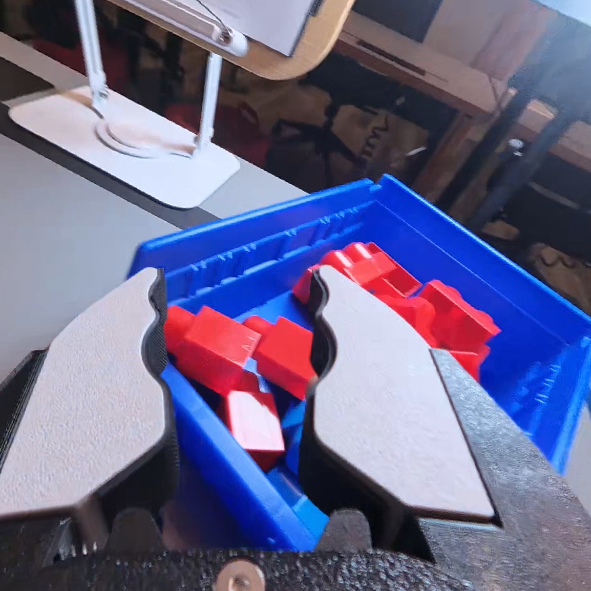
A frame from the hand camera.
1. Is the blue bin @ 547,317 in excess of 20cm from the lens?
yes
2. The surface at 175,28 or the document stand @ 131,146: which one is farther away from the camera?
the document stand @ 131,146
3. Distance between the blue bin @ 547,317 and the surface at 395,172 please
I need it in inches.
around 68.0in
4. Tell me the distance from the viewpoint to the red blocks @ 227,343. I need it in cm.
around 23.1cm
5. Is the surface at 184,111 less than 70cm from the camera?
no
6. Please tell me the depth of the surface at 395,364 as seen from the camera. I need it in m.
around 0.092m
